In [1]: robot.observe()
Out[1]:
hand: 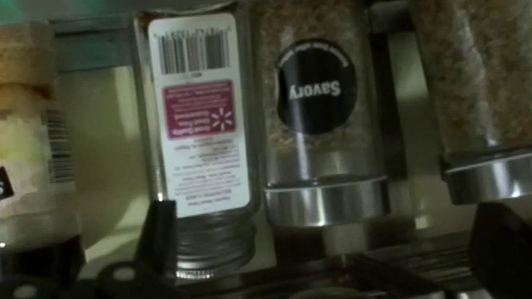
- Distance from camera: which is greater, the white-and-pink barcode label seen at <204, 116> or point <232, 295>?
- point <232, 295>
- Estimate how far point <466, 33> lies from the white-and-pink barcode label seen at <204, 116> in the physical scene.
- 94 mm
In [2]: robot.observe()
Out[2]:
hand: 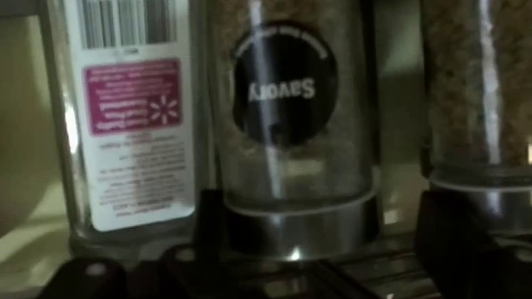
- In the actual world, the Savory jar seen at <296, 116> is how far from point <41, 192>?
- 105 mm
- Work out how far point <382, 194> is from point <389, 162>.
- 14 mm
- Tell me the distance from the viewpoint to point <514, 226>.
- 157 mm
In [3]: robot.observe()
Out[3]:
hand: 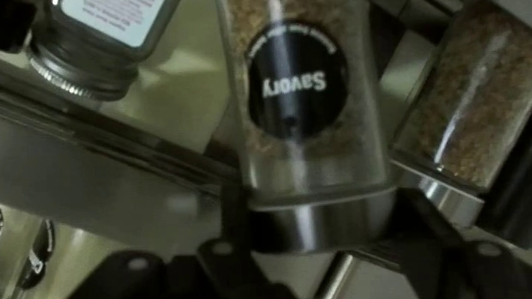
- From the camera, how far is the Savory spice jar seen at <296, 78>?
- 147 mm
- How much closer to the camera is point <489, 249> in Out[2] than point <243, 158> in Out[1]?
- 64 mm
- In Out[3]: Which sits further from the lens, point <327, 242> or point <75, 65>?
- point <75, 65>
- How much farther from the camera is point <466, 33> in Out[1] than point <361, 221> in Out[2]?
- 48 mm
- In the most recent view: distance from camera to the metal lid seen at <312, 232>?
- 145 mm
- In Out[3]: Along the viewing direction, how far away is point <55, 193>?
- 159 mm
